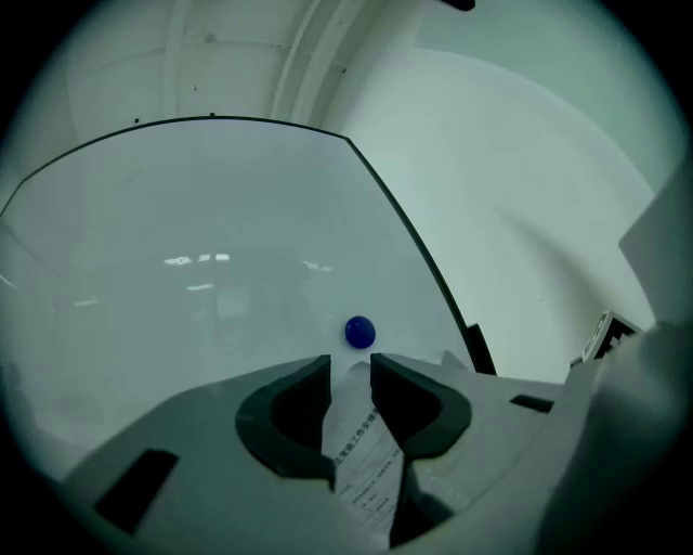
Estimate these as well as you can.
What depth does the camera see the round blue magnet @ 360,333 at? about 13.9 cm
How far should the jaws open to grab the round blue magnet @ 360,333? about 2.8 cm
